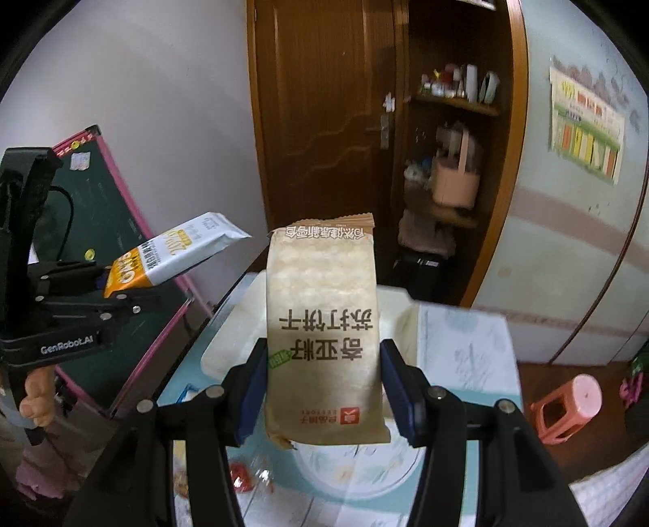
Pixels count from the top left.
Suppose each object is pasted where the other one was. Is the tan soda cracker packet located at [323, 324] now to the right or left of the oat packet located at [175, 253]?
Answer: left
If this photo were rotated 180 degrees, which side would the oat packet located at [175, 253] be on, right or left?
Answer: right
